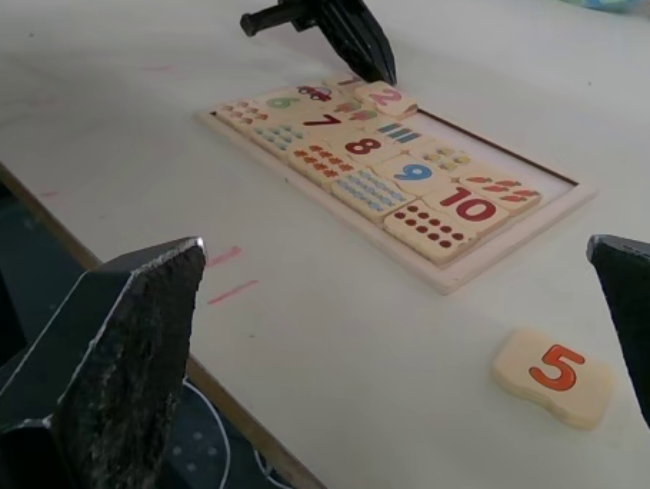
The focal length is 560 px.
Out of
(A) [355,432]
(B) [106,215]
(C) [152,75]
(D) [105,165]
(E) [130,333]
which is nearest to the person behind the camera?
(E) [130,333]

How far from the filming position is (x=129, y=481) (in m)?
0.07

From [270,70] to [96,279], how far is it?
355 mm

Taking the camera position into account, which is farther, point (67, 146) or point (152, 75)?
point (152, 75)

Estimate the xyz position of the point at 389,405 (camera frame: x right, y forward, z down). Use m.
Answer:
(0.021, 0.182, 0.052)

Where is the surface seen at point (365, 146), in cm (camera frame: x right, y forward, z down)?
(2.2, 30.9, -5.4)

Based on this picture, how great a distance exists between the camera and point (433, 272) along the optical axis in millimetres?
233

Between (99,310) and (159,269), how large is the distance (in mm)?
15

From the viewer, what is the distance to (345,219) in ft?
0.86

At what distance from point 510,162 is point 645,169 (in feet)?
0.26

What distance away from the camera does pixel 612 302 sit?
3.67 inches

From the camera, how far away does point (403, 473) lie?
16.4 cm

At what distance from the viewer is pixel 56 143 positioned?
12.13 inches

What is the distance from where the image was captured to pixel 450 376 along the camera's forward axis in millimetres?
192

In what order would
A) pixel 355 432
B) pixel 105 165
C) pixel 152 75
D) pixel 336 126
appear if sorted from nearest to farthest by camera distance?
pixel 355 432, pixel 105 165, pixel 336 126, pixel 152 75

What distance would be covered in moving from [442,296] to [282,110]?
0.17 m

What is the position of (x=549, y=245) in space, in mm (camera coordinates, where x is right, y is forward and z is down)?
(103, 253, 0)

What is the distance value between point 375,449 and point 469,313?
0.07m

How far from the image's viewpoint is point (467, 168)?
297 mm

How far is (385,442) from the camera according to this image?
171mm

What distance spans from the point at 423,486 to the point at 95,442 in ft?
0.40

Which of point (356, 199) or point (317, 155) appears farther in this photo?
point (317, 155)

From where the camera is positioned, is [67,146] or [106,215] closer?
[106,215]
